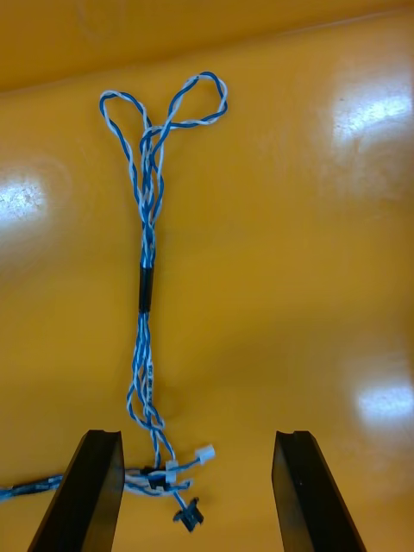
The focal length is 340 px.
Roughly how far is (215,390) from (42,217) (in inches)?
4.14

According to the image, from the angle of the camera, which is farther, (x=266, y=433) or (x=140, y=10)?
(x=266, y=433)

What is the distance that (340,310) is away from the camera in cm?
14.8

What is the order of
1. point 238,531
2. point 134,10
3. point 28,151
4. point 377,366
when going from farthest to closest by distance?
1. point 238,531
2. point 377,366
3. point 28,151
4. point 134,10

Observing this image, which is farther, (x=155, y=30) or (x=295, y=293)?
(x=295, y=293)

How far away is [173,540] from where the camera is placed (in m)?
0.180

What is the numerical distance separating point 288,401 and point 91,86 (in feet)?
0.512

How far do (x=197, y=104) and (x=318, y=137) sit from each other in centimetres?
4.8

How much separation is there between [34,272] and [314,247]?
11.7cm

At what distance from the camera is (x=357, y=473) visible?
0.560ft

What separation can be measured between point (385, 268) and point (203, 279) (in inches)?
3.08

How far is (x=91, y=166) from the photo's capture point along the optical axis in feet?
0.434

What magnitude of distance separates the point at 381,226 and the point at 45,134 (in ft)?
0.456

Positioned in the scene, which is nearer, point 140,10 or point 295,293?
point 140,10

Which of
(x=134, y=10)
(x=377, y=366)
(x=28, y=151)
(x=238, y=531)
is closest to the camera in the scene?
(x=134, y=10)

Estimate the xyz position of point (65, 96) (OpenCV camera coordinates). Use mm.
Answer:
(-50, -67, 126)

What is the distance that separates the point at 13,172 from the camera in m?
0.132

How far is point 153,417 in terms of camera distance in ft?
0.518

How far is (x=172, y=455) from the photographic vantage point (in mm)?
161

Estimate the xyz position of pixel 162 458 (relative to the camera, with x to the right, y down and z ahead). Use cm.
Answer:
(-1.8, 8.8, 16.3)

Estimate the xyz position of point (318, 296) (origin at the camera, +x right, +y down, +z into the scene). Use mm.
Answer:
(51, 9, 146)

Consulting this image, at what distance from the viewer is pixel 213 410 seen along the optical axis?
0.158 m

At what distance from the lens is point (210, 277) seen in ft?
0.470
